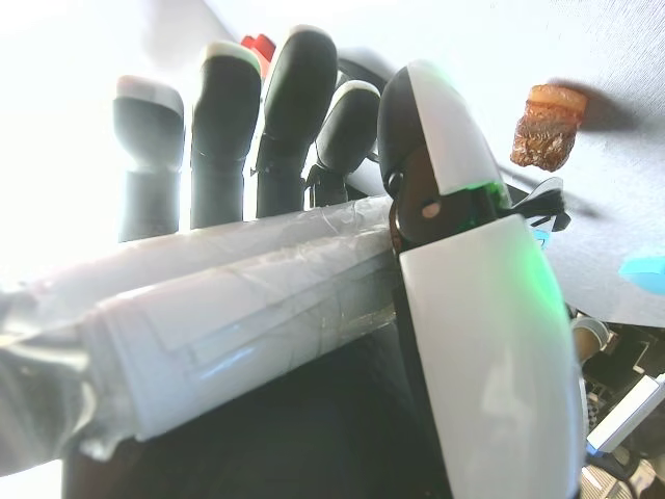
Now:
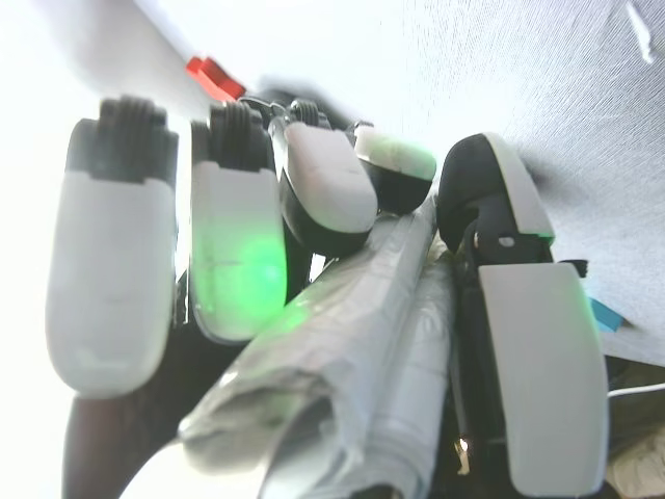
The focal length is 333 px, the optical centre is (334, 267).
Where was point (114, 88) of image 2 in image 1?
[173, 73]
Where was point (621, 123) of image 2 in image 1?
out of view
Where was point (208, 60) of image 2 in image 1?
[260, 38]
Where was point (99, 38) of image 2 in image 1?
[159, 25]
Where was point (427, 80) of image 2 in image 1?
[499, 16]
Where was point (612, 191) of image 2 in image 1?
out of view
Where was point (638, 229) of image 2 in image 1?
out of view
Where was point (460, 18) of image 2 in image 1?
out of view
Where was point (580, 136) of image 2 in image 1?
out of view
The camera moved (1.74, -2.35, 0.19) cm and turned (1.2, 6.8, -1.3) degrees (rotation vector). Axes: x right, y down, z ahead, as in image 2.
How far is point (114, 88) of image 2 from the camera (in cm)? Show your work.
Match in image 1: (173, 73)
Lens distortion: too large to triangulate
Estimated depth ≈ 33.6 cm
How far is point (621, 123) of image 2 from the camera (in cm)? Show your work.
Match in image 1: out of view, so can't triangulate
Estimated depth ≈ 11.5 cm
